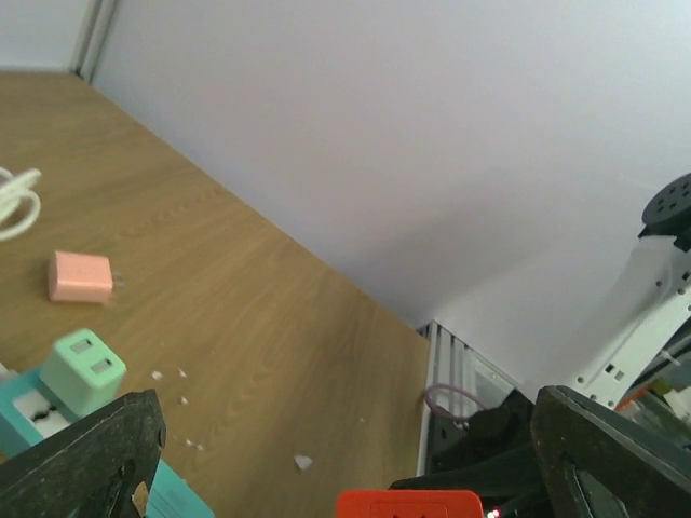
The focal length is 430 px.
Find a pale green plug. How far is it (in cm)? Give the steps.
Position in the image: (82, 371)
Opposite edges: (58, 396), (107, 347)
Size in pixels = √((107 - 58)² + (396 - 347)²) = 69 px
Real size ≈ 4.0 cm
Distance = focal length · real size / size in pixels = 430 · 4.0 / 69 = 24.9 cm
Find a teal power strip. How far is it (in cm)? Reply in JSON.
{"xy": [25, 393], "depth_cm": 26.1}
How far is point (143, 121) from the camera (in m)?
0.710
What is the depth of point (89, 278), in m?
0.357
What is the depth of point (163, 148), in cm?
64.3
